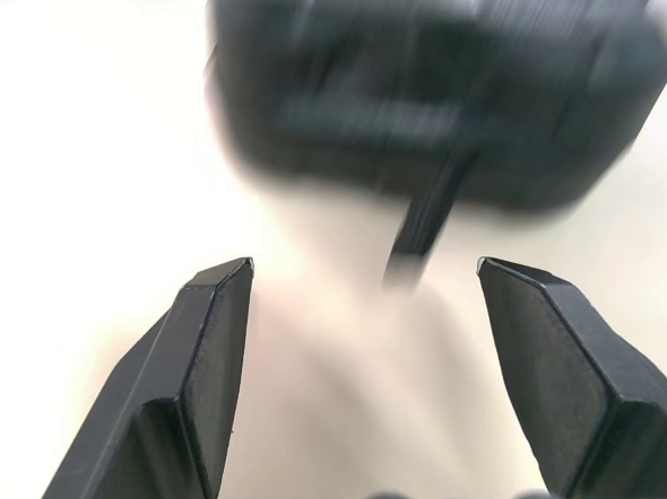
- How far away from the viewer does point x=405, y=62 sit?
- Roughly 0.115 metres.
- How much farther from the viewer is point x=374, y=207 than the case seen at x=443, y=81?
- Roughly 0.027 metres.
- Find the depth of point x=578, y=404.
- Roughly 0.065 metres.
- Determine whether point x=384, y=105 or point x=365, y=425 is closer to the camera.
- Point x=365, y=425.
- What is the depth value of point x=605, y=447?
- Roughly 0.062 metres.
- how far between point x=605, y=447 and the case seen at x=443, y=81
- Roughly 0.090 metres.
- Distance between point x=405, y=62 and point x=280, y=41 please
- Roughly 0.033 metres.
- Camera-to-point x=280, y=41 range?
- Roughly 0.118 metres.
